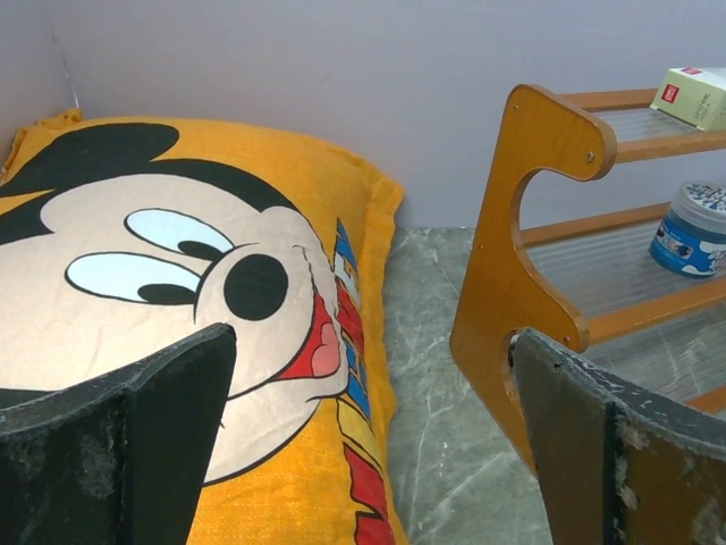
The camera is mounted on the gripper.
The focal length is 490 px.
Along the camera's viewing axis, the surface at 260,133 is 49 cm out.
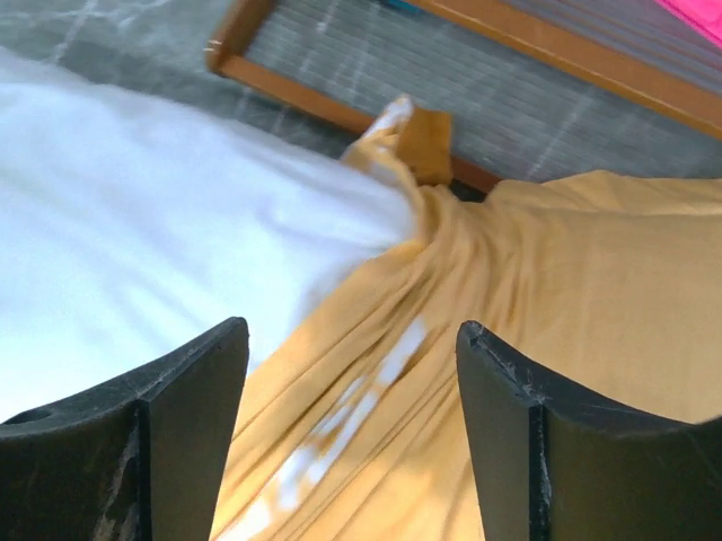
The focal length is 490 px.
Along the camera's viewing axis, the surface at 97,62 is 47 cm out.
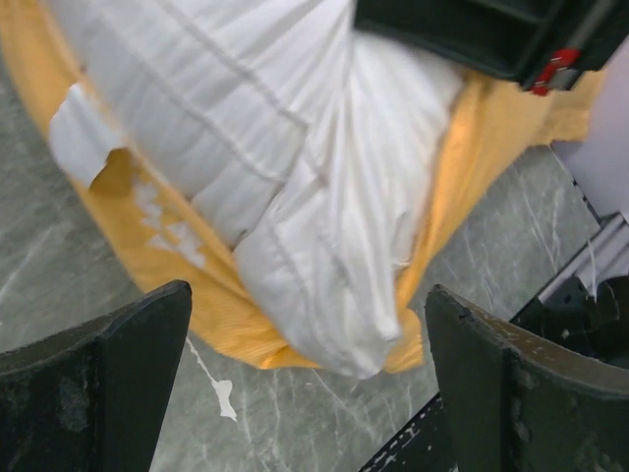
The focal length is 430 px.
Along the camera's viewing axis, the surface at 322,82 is 17 cm out.
